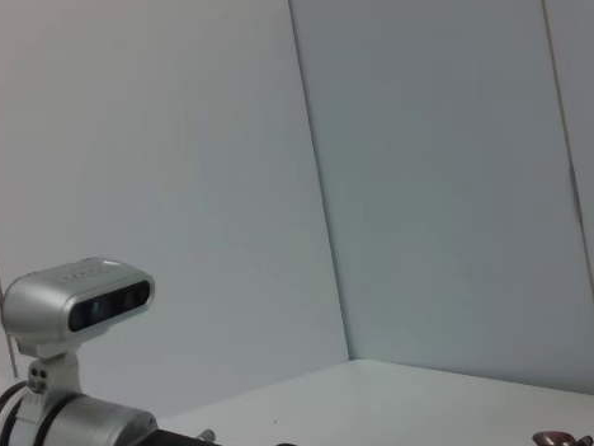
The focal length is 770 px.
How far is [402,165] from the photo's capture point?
848mm

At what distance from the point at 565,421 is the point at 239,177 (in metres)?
0.465

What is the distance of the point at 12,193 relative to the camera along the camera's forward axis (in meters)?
0.785

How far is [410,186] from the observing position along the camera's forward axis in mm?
843

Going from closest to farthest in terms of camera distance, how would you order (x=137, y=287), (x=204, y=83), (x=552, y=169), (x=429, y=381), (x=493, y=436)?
(x=137, y=287), (x=493, y=436), (x=552, y=169), (x=429, y=381), (x=204, y=83)

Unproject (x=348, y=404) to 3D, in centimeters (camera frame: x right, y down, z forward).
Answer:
(5.3, 18.7, 78.5)

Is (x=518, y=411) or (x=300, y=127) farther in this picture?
(x=300, y=127)

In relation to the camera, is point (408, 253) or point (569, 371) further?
point (408, 253)

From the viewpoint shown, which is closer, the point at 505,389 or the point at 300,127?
the point at 505,389

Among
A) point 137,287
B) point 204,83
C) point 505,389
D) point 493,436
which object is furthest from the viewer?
point 204,83

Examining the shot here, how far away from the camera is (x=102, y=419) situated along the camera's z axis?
0.410 meters

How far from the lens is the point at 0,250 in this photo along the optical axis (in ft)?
2.547

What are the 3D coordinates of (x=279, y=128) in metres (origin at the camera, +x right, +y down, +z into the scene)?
(-0.021, -0.116, 0.954)

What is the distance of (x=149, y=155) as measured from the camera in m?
0.863

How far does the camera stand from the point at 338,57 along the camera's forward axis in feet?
2.977

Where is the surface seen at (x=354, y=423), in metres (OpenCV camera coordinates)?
(0.054, 0.188, 0.717)

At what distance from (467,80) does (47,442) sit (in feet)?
1.697

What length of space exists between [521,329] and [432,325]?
0.128 metres

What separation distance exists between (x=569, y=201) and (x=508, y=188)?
0.068 meters

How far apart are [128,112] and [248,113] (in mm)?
149

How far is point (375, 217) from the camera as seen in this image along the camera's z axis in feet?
2.977

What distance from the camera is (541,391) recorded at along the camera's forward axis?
71.5 cm

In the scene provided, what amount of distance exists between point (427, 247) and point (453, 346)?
0.365 feet
